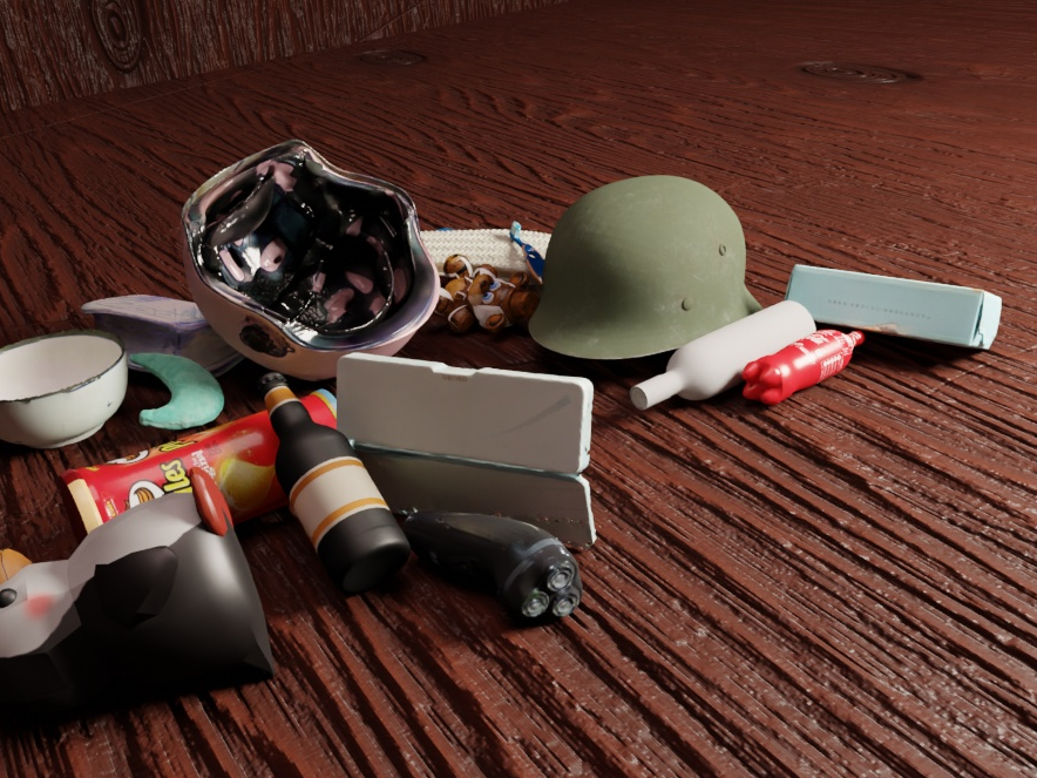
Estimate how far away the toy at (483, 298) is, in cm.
112.9
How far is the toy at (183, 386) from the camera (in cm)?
101.9
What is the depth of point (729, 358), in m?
0.929
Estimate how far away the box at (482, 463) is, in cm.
77.9
